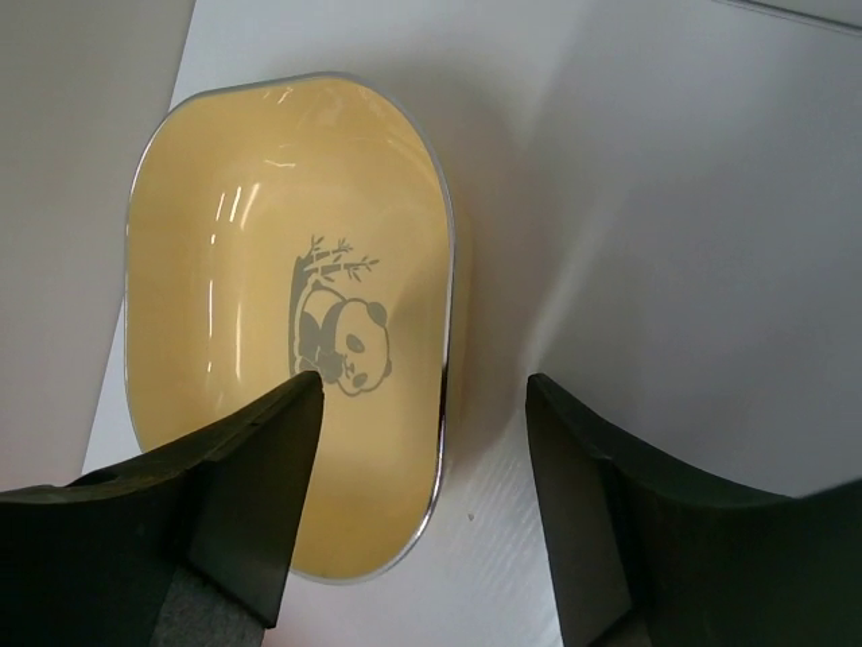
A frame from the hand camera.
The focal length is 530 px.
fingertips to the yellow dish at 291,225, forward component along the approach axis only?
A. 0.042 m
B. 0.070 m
B.
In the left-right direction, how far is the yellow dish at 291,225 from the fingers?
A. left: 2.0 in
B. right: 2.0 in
A.
